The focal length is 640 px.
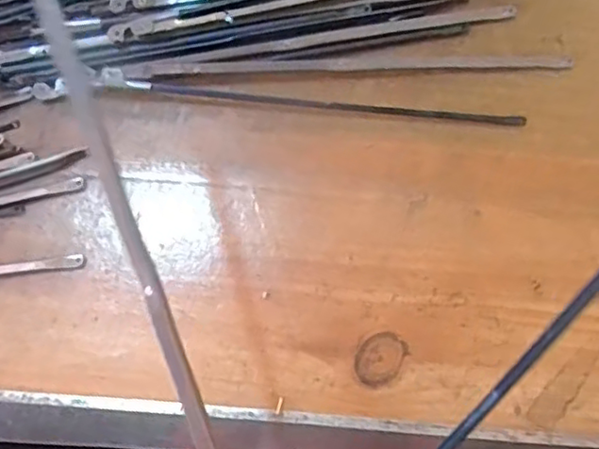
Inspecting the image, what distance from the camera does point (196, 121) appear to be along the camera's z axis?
0.25 meters

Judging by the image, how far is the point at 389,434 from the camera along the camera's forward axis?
0.747ft

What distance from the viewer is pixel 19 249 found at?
0.791 ft

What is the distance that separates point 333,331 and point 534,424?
7.8 centimetres

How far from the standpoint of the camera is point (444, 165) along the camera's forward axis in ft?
0.81

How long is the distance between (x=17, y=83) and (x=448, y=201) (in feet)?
0.57

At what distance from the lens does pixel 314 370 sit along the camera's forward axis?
232 mm

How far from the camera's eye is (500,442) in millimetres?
226

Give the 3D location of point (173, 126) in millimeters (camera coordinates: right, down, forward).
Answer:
(-49, -38, 250)

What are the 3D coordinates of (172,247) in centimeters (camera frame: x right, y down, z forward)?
(-4.8, 0.9, 24.2)

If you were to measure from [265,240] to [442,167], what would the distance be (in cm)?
7.4

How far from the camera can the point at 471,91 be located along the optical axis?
25.2cm

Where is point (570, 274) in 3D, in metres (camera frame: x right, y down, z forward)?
(0.100, 0.018, 0.236)

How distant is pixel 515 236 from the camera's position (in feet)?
0.79

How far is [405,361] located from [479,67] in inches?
4.71

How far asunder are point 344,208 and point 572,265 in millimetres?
87

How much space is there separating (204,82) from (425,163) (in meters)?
0.09

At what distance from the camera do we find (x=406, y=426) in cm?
22.8
